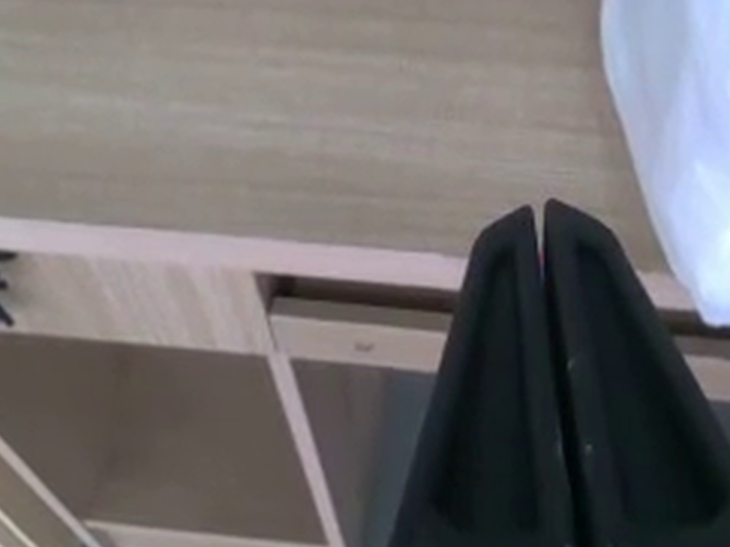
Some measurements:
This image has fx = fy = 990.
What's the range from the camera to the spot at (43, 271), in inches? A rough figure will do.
The spot at (43, 271) sits about 23in away.
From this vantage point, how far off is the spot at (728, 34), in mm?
The camera is 384mm from the spot at (728, 34).
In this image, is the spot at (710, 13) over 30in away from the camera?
Nope
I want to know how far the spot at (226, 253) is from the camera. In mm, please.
Around 501mm.
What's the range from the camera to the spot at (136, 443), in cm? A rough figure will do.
About 110cm from the camera.
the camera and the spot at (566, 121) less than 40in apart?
Yep
